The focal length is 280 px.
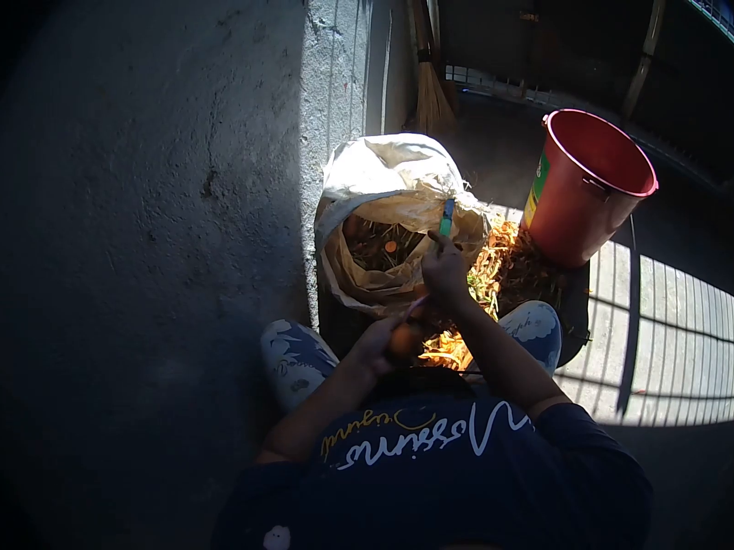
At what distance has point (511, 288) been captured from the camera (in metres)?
0.976

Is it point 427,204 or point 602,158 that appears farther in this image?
point 602,158

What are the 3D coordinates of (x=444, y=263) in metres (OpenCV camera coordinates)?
(0.110, -0.017, 0.394)

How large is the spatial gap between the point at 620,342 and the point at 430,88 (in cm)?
162.7

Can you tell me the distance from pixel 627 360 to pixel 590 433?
3.382ft

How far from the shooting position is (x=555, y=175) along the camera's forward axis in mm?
688

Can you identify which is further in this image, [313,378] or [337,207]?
[337,207]

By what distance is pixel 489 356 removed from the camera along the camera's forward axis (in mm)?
343

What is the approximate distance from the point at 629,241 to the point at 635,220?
0.189m

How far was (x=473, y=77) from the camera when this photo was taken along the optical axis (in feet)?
5.186

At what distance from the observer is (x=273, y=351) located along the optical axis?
0.523 meters

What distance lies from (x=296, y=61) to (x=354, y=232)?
1.759 ft

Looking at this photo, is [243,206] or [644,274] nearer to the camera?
[243,206]

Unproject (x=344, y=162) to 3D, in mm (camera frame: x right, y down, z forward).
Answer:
(-66, -306, 723)

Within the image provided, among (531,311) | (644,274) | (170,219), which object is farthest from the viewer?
(644,274)

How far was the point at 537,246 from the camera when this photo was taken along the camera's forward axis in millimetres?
957

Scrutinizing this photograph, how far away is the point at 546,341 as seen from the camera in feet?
1.458

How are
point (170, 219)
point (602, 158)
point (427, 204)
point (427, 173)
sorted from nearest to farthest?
1. point (170, 219)
2. point (427, 204)
3. point (427, 173)
4. point (602, 158)

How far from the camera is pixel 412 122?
147.7 cm

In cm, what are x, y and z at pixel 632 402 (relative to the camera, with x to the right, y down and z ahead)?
(104.5, 51.4, 65.3)

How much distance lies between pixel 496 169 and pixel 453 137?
33.9cm

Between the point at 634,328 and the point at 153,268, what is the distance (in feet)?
5.128

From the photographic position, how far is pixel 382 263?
79.9 cm
